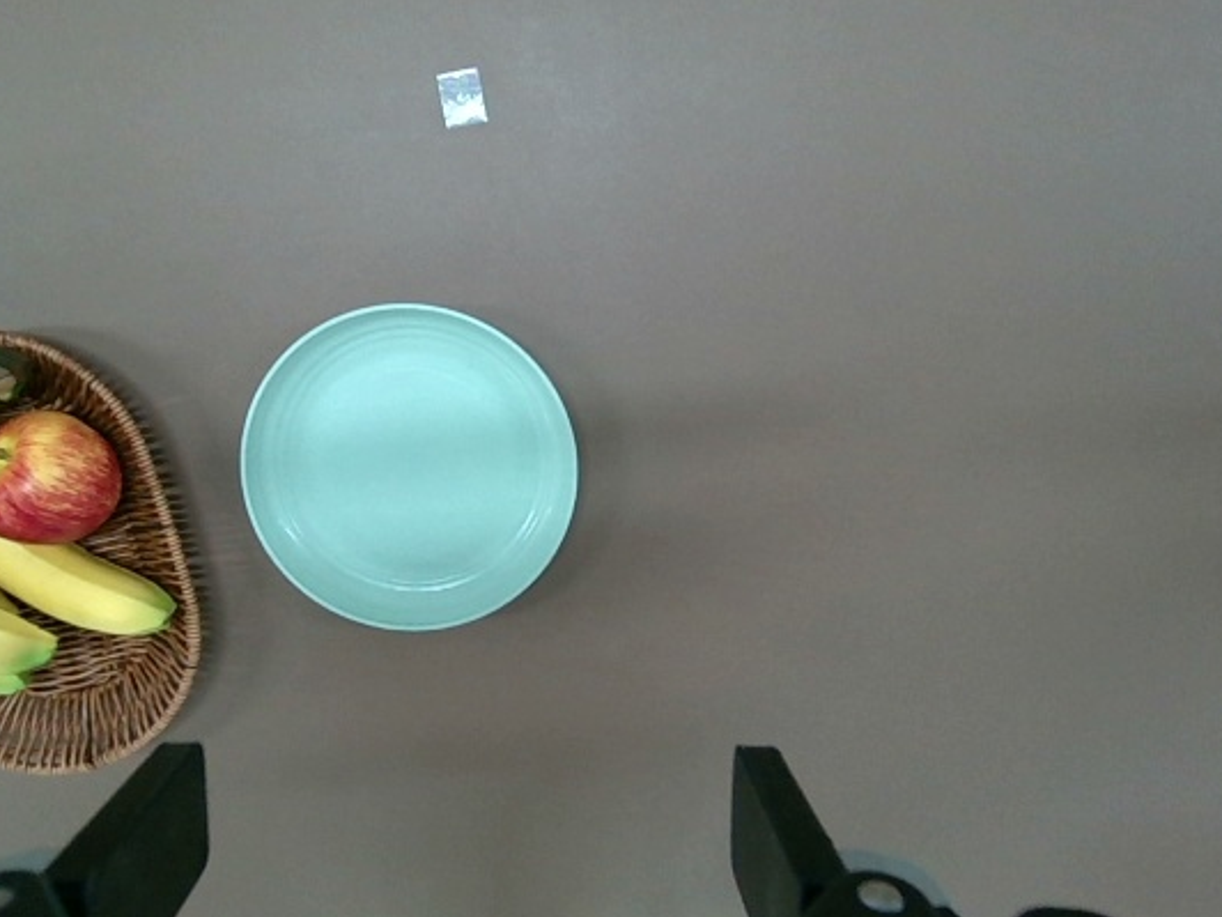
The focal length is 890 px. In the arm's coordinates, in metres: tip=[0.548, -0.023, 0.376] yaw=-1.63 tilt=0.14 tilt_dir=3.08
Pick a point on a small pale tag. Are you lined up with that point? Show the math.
Small pale tag: at (462, 99)
Spot straight below the gripper: (510, 388)
Gap right in the picture ≈ -0.024 m
Gap up in the picture ≈ 0.164 m
Picture right, in the arm's axes = (cos(yaw), sin(yaw)) = (cos(-1.63), sin(-1.63)) = (-0.059, -0.998)
Picture up, in the arm's axes = (-sin(yaw), cos(yaw)) = (0.998, -0.059)
Move = gap right * picture right + gap up * picture up = -0.024 * (-0.059, -0.998) + 0.164 * (0.998, -0.059) = (0.165, 0.014) m
Target = tip + move = (0.548, -0.023) + (0.165, 0.014) = (0.713, -0.009) m
Length of the move = sqrt(0.165^2 + 0.014^2) = 0.166 m
Lined up (within 0.02 m)? 0.166 >= 0.02, so no
